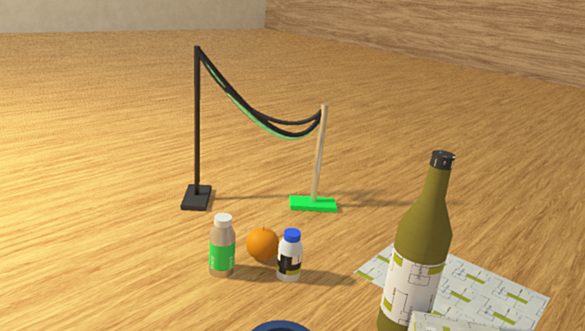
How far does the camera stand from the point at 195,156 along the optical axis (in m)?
0.997

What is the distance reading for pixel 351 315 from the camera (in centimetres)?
72.2

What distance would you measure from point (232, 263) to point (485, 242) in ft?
1.883

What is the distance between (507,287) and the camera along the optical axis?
835 millimetres

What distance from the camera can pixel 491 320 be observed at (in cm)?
74.2

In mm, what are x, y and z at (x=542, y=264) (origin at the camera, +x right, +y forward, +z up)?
(520, 922, -207)

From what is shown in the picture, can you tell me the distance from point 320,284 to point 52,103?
4.416 ft

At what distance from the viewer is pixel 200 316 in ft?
2.254

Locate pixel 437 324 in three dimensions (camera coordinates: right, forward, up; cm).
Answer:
(20.1, 61.0, -22.1)

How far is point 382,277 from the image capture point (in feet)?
2.712

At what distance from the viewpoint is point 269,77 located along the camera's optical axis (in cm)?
241.8

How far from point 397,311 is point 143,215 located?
58.0cm

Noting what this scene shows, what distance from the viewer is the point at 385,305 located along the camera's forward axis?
67.1 cm

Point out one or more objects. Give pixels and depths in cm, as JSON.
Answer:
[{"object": "bottle", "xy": [290, 255], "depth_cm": 76.6}]
